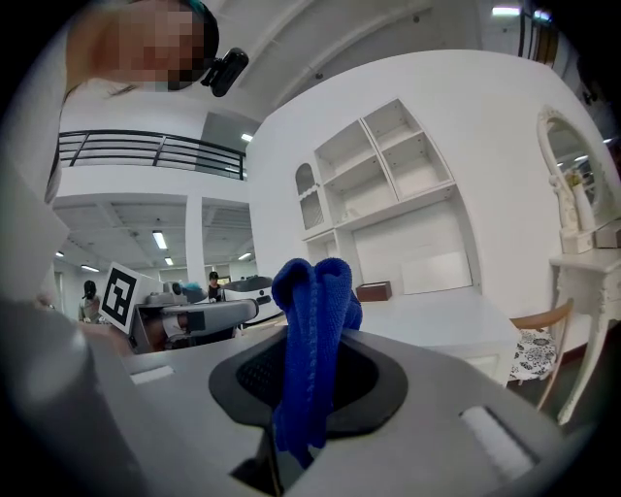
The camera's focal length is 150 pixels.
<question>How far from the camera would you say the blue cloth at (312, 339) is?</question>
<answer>7.4 cm</answer>
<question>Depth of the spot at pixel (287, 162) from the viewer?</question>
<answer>160.4 cm</answer>
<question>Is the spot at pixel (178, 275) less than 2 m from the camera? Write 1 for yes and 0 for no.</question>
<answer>0</answer>
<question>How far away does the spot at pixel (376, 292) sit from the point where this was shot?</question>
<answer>85.5 cm</answer>
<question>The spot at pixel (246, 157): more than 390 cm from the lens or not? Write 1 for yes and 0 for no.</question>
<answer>0</answer>
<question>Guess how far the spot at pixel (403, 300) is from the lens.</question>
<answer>74.0 cm</answer>
